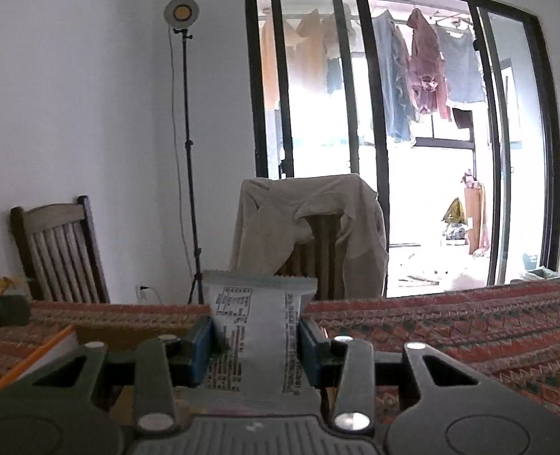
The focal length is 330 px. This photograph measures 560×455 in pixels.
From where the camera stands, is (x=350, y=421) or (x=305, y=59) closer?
(x=350, y=421)

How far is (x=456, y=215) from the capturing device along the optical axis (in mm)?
3522

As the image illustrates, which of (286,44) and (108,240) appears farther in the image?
(286,44)

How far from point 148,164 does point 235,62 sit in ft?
2.61

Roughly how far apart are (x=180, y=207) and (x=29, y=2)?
1.36m

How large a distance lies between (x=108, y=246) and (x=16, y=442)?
142.3cm

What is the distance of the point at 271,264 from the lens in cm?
114.9

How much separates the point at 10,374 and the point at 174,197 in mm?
1677

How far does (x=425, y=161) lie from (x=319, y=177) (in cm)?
276.4

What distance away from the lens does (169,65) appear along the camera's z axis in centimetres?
174.6

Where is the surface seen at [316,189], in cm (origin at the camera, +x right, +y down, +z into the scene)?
(12.7, -13.1, 114.0)

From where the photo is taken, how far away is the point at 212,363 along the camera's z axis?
11.6 cm

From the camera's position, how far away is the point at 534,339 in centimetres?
38.4

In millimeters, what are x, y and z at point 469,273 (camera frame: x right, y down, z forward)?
(1798, 404, 2765)

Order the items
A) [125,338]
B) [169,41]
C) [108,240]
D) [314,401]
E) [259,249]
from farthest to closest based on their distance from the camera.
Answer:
[169,41], [108,240], [259,249], [125,338], [314,401]

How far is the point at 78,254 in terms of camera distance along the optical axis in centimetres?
100.1

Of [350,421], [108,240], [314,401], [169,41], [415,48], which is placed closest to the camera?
[350,421]

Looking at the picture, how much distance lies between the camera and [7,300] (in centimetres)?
13.0

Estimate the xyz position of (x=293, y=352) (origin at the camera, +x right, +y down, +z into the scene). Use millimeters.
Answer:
(5, 46, 117)

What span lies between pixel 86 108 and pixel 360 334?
1.26 meters

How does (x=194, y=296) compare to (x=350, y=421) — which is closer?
(x=350, y=421)

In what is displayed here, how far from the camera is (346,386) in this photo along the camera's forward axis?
69mm

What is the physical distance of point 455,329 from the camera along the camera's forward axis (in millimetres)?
463
